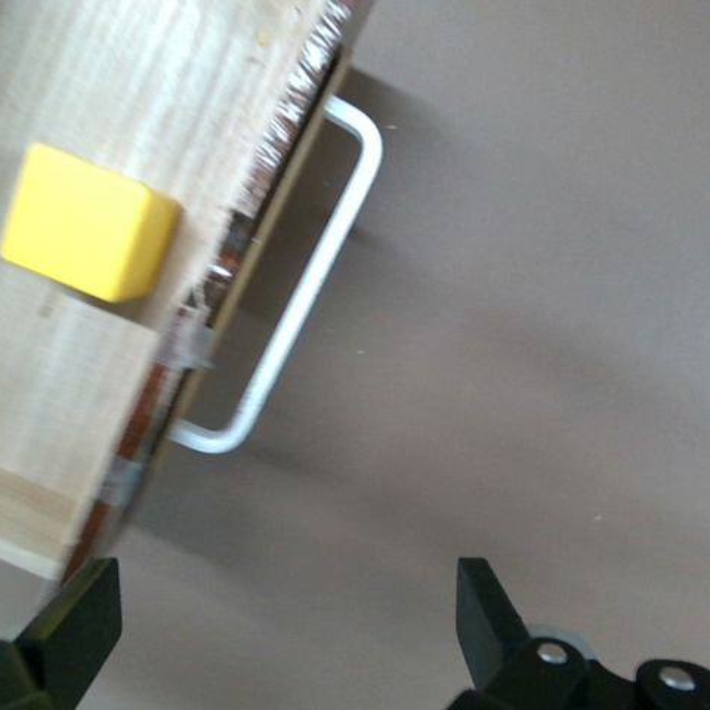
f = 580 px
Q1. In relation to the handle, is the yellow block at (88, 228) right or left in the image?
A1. left

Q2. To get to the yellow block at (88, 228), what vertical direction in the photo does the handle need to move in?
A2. down

